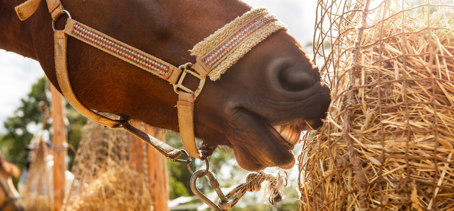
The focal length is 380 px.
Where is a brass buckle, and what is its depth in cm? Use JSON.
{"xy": [182, 78], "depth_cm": 59.6}
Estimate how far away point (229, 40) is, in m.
0.58
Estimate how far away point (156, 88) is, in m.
0.62
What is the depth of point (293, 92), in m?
0.54
